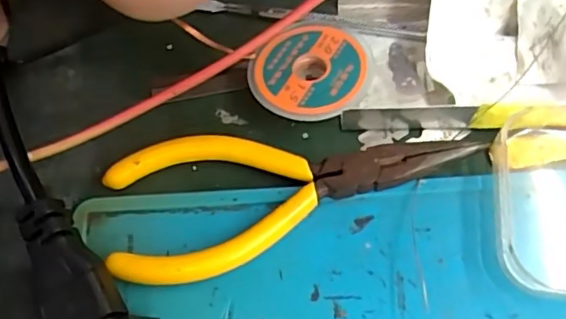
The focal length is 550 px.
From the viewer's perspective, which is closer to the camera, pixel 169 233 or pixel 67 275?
pixel 67 275

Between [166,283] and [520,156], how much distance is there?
0.128 m

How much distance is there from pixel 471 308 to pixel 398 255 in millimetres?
28

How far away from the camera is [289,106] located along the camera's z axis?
19.4 centimetres

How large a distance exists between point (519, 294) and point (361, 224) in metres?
0.054

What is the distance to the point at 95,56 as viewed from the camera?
0.725 feet

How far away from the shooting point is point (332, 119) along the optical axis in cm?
19.8

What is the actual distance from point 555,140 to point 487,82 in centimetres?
3.2

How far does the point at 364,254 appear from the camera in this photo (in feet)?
0.593

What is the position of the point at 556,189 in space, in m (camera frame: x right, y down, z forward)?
(0.093, 0.010, 0.187)

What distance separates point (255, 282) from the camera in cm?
17.9

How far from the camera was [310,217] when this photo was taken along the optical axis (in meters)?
0.186

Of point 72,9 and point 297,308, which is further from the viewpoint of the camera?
point 72,9

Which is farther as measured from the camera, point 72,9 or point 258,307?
point 72,9

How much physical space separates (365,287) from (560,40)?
0.365 feet

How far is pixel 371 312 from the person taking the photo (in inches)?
6.83

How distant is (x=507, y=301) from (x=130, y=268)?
12.0cm

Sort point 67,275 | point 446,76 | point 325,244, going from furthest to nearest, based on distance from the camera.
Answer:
point 446,76
point 325,244
point 67,275

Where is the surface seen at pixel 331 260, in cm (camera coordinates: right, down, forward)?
(1.6, 3.3, 18.0)

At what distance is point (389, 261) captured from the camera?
0.588 ft

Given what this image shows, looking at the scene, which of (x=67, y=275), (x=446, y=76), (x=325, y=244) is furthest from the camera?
(x=446, y=76)

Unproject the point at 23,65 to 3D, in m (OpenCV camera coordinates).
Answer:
(-0.103, -0.037, 0.217)

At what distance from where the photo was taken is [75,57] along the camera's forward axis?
0.723ft
